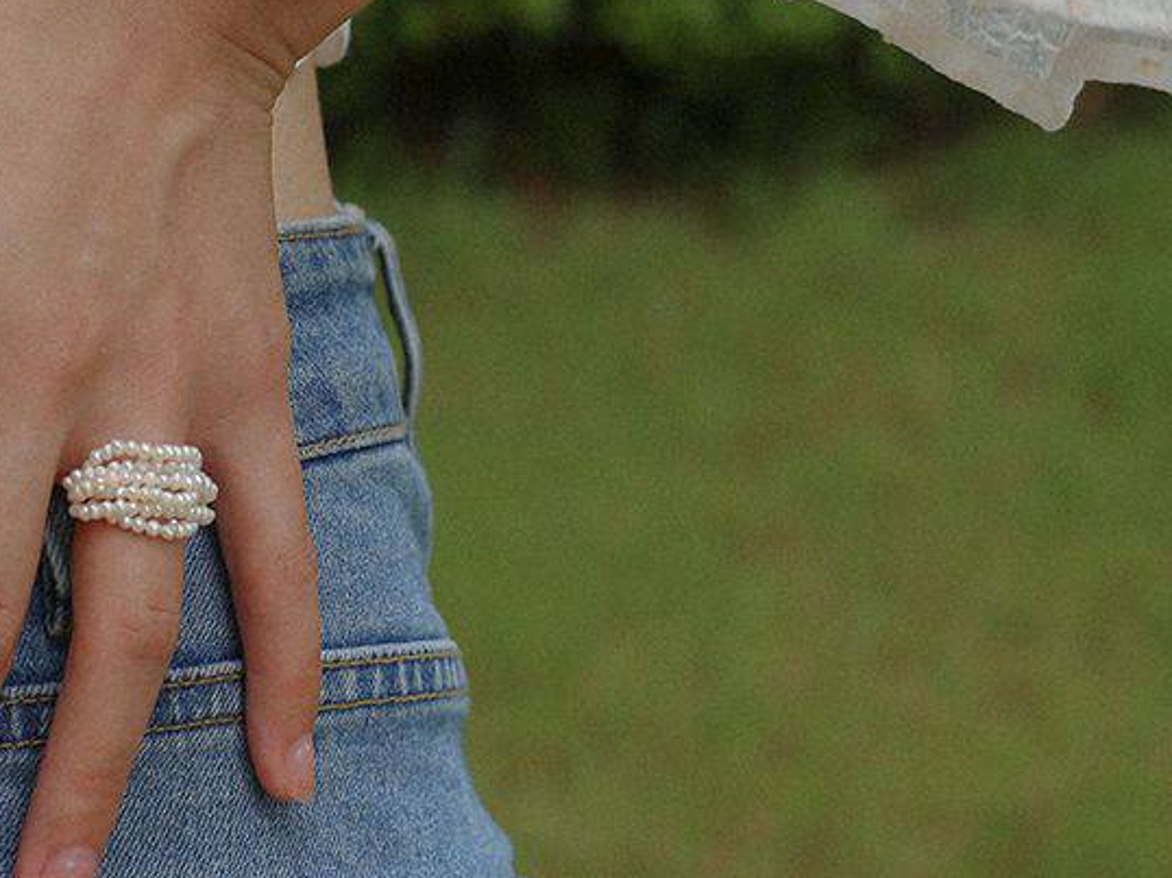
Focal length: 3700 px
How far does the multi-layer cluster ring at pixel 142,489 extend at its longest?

Around 23 millimetres.

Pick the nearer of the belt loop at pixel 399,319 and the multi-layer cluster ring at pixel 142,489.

The multi-layer cluster ring.

